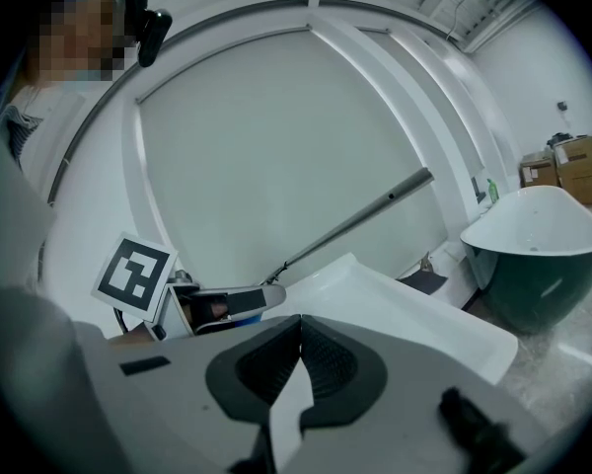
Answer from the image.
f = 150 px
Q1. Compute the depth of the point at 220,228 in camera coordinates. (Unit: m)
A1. 0.695

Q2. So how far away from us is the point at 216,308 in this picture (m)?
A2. 0.127

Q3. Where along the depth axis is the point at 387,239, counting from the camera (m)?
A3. 0.754

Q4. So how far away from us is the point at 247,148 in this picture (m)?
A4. 0.683

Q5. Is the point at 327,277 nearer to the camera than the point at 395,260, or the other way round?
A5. point at 327,277

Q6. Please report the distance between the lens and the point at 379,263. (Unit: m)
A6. 0.757

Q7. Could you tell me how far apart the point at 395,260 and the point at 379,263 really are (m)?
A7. 0.114

